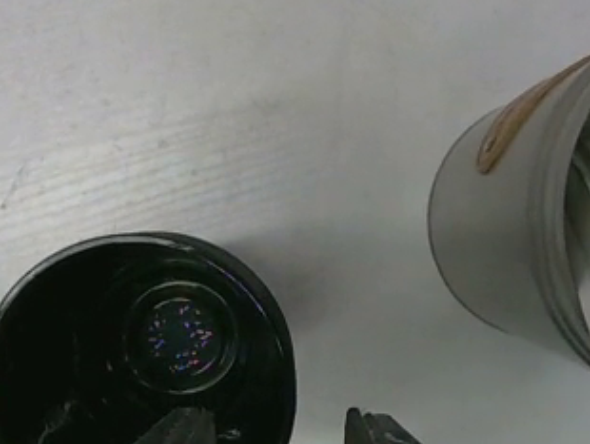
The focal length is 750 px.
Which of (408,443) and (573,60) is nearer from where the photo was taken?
(408,443)

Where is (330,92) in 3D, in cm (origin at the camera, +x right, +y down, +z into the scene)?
(1.5, -5.6, 33.2)

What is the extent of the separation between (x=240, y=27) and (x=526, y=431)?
0.721 feet

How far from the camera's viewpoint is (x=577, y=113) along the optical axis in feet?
0.60

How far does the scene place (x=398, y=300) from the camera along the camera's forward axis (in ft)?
1.09

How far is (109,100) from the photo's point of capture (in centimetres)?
33.0

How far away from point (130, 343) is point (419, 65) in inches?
6.72

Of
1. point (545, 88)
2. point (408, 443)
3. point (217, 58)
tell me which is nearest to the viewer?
point (408, 443)

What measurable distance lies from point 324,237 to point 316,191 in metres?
0.02

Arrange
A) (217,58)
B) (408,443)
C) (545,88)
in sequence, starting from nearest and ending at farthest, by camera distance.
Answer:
(408,443)
(545,88)
(217,58)

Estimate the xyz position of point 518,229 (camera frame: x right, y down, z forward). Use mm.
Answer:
(60, 2, 204)

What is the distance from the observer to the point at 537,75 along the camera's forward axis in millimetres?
334

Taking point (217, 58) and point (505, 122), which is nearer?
point (505, 122)

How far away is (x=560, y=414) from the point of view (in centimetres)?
33.5

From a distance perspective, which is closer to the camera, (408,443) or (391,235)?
(408,443)

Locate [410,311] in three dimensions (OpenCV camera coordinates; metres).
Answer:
(0.051, 0.040, 0.333)

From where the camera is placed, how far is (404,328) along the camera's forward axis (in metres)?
0.33

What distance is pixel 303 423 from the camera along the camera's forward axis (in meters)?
0.33

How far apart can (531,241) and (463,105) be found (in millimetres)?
150

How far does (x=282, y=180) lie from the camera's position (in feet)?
1.09

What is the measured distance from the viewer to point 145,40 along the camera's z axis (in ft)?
1.08

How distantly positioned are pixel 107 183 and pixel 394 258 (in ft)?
0.43

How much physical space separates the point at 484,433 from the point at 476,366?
0.102 feet
